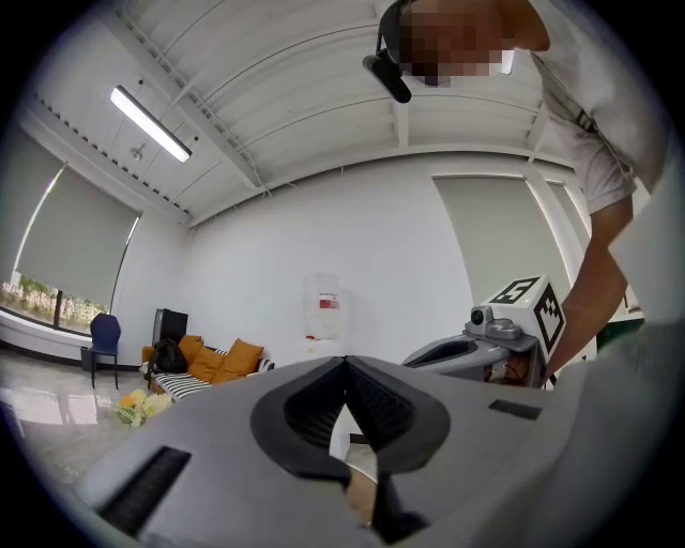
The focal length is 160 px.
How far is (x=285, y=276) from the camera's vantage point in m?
1.60

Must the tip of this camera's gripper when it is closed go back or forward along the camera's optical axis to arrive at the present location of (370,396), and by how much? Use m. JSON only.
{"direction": "back", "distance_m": 0.037}

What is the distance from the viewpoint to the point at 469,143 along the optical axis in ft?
4.38

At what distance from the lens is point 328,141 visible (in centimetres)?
167.4

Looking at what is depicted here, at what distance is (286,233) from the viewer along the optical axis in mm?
1809

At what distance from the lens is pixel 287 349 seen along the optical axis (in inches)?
52.62

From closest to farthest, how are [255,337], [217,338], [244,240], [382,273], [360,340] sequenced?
[360,340] → [382,273] → [255,337] → [217,338] → [244,240]

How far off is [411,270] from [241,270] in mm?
1935

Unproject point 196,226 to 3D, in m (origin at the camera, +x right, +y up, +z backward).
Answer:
(-3.343, 1.067, -2.846)

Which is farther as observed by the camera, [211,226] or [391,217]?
[211,226]

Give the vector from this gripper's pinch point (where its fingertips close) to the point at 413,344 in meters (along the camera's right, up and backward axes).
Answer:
(0.512, -0.474, -0.979)

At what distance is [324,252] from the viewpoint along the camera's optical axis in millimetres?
1565

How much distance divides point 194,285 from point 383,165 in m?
3.40

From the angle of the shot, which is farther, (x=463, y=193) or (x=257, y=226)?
(x=257, y=226)

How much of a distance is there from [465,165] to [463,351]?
7.761 feet

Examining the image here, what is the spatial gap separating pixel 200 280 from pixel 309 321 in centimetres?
231.8

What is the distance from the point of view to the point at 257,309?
1568mm

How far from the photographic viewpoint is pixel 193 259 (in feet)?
7.92

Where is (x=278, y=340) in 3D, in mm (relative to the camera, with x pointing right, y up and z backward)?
(-605, -634, -1386)

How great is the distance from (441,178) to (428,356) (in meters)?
2.25

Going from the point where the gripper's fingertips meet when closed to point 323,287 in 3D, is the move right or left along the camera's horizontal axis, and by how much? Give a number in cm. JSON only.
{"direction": "left", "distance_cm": 15.0}

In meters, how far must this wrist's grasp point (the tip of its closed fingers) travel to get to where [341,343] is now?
1.18

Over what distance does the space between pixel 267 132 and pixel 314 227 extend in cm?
135.9

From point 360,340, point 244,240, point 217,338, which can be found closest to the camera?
point 360,340

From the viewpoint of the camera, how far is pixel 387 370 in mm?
76

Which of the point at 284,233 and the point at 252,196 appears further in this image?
the point at 252,196

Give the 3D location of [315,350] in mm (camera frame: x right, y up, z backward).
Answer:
(-177, -484, -945)
